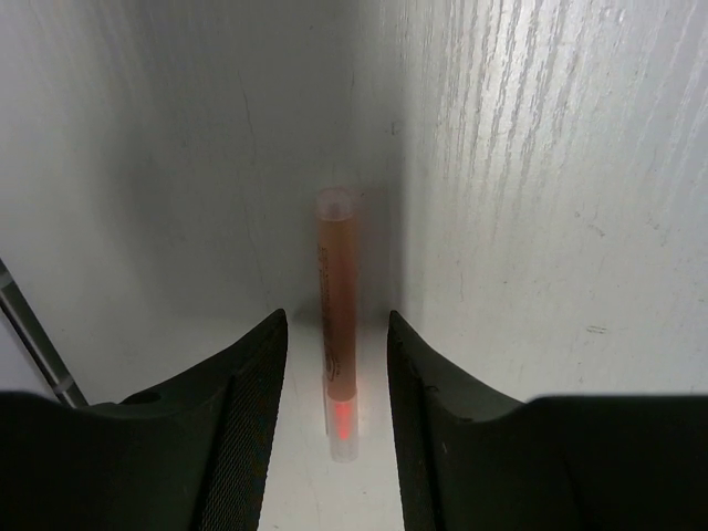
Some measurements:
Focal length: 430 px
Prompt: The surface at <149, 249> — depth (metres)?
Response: approximately 0.137 m

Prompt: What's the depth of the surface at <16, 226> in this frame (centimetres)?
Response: approximately 13.5 cm

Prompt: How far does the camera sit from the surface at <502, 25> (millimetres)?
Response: approximately 97 mm

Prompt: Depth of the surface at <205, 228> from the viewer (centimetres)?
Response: approximately 13.2 cm

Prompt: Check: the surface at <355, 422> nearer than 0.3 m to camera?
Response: yes

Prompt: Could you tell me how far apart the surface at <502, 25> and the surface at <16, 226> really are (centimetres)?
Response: approximately 15.1 cm

